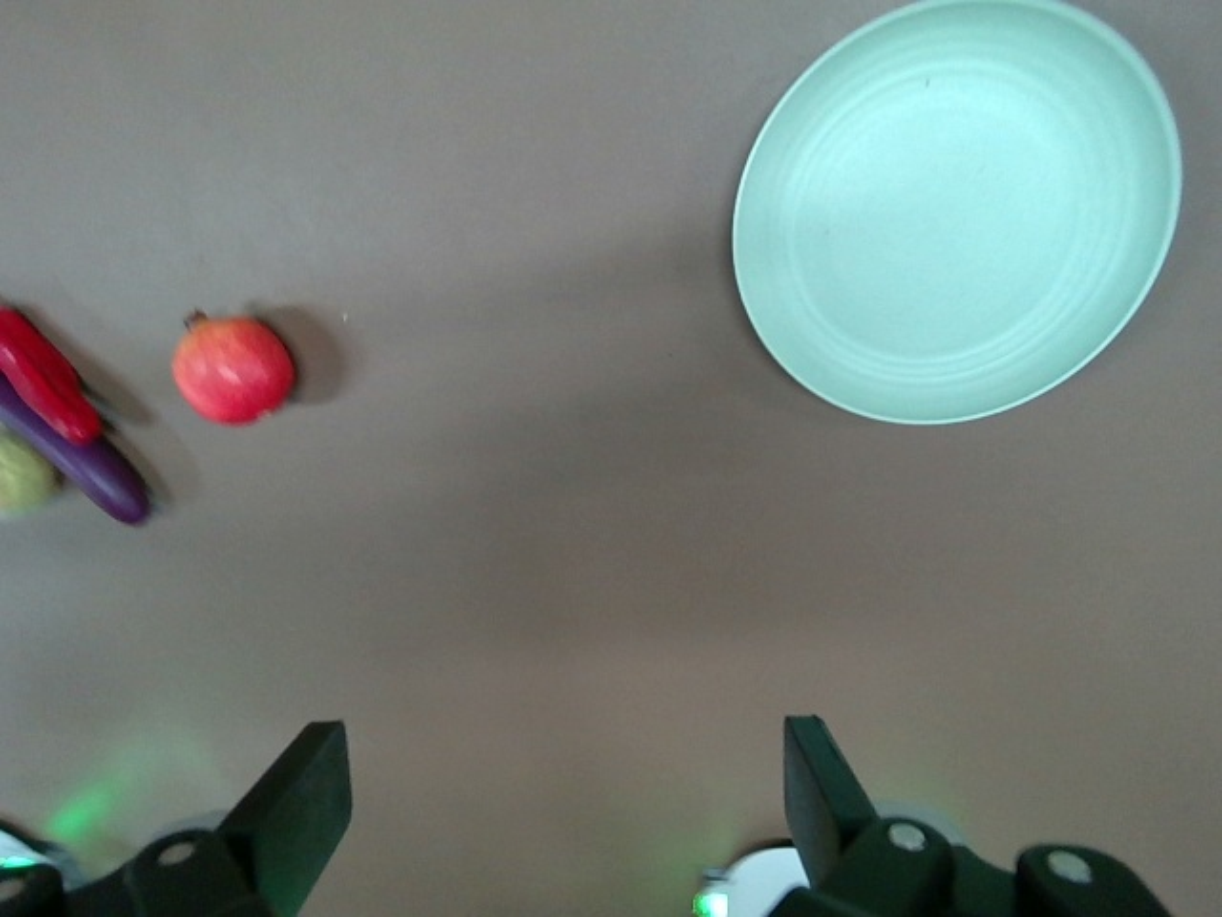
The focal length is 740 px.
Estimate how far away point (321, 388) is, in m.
0.58
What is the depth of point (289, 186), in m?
0.52
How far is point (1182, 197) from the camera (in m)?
0.39
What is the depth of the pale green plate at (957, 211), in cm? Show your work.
Physical size ≈ 23.0 cm
Opposite edges: (736, 212), (1177, 212)
Apparent size = 1177 - 736 = 441 px
Depth = focal length · physical size / apparent size = 740 · 23.0 / 441 = 38.6 cm
